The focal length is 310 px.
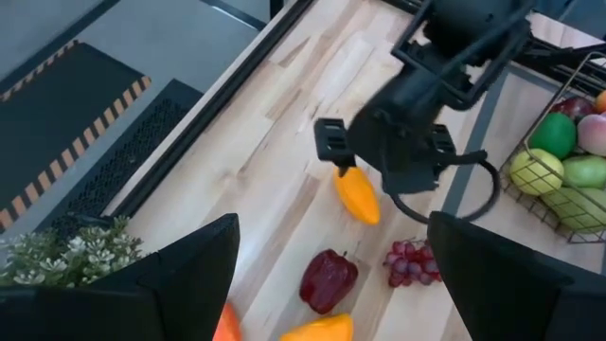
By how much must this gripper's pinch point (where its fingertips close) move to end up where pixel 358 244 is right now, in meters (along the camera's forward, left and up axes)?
(0.379, -0.073, -0.094)

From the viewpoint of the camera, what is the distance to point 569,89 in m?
0.653

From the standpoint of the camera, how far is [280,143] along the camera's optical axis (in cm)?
54.8

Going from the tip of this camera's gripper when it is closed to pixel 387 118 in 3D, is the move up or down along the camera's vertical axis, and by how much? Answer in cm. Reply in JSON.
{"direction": "up", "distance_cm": 6.4}

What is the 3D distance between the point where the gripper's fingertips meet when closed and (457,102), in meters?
0.203

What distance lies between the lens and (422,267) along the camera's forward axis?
1.425 feet

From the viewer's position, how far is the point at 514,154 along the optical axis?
1.900ft

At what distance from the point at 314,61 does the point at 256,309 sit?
0.476m

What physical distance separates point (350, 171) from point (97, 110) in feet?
5.073

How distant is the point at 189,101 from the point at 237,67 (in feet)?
1.174

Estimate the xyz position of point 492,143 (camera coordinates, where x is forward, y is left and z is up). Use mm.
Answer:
(587, -360, 58)

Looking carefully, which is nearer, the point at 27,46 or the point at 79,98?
the point at 79,98

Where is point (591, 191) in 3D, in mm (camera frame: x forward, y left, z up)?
(497, -467, -30)

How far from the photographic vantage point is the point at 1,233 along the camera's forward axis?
124.8 cm

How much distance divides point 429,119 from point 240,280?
1.137ft

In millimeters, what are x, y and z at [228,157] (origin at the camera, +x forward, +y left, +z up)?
(528, 133, 28)

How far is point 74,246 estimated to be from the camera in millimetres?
270

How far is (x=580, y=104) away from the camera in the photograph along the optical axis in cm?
54.1

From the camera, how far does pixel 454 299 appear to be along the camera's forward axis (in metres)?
0.091

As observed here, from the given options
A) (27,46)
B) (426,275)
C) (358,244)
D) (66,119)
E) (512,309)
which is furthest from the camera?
(27,46)

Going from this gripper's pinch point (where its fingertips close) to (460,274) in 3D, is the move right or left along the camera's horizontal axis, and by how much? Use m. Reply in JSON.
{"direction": "right", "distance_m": 0.034}

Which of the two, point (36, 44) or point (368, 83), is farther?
point (36, 44)

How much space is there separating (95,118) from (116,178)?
94.1 cm

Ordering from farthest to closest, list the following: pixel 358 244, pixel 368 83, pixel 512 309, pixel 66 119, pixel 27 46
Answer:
pixel 27 46
pixel 66 119
pixel 368 83
pixel 358 244
pixel 512 309

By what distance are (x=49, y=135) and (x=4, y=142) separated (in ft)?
0.616

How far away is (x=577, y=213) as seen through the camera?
0.486m

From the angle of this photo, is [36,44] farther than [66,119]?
Yes
